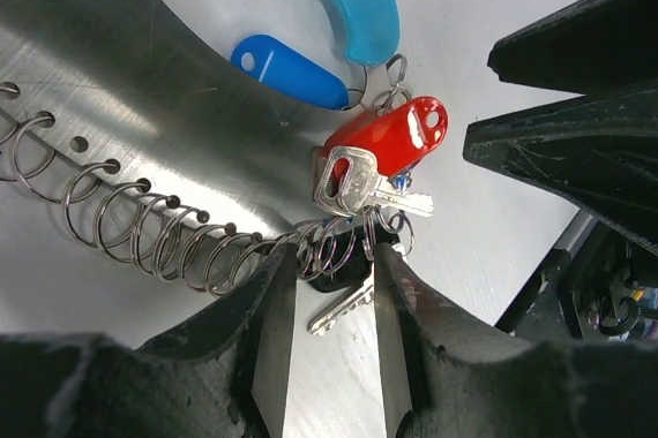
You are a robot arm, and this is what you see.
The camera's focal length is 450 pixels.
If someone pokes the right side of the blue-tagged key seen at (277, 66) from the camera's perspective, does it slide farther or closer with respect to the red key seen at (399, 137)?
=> farther
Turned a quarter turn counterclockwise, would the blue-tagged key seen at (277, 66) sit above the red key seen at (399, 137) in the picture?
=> no
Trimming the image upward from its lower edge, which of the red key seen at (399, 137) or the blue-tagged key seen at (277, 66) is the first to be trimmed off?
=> the red key
